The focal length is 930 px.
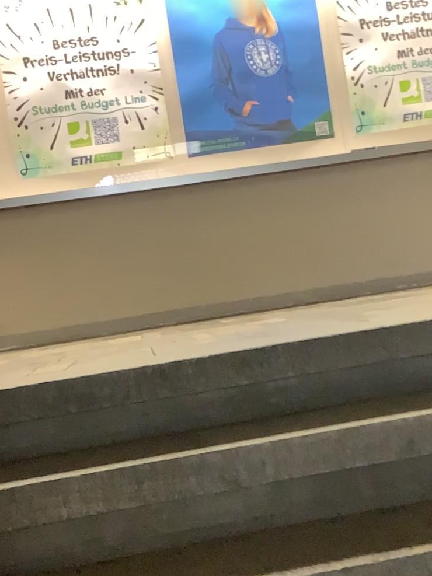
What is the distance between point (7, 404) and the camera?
2005 millimetres

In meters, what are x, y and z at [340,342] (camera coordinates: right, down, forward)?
(0.28, 0.12, 2.07)

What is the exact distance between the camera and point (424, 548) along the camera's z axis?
4.80ft

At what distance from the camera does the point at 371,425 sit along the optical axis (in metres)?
1.76

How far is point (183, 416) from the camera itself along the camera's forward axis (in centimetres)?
203

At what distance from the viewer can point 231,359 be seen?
2044 mm

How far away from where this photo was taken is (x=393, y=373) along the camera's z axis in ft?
6.76

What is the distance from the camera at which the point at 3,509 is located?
1.70 metres

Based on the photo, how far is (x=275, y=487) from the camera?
5.71 feet

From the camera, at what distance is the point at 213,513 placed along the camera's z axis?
1.74 m
